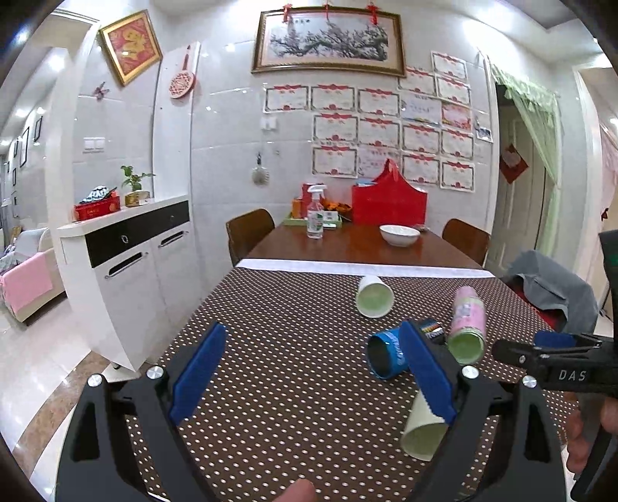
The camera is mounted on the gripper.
Is pixel (x=288, y=433) or pixel (x=200, y=106) the nearer one? Answer in a sentence.
Looking at pixel (x=288, y=433) and pixel (x=200, y=106), what sits nearer the lens is pixel (x=288, y=433).
What's the distance to pixel (x=445, y=180) from the camera position, in m? Roughly is fine. Tell me briefly.
The scene depth at pixel (x=445, y=180) is 1.3 meters.
What's the straight distance from pixel (x=200, y=106) over to pixel (x=445, y=180), in m? Roughly is fine. Answer in a sentence.
The real-world distance between pixel (x=200, y=106) and pixel (x=445, y=180) is approximately 1.7 meters.
what depth is pixel (x=435, y=192) at
[m] Roughly is fine. Tell me briefly.
Looking through the camera, pixel (x=435, y=192) is about 1.3 meters away.
Give the depth of pixel (x=489, y=207) relative to the camera. [m] Roughly is fine. Tell me briefly.
The distance between the lens and pixel (x=489, y=207) is 1.3 meters.
Give the depth of pixel (x=311, y=83) relative to the camera. [m] Roughly is fine. Tell me briefly.
From the lens, pixel (x=311, y=83) is about 1.2 meters away.
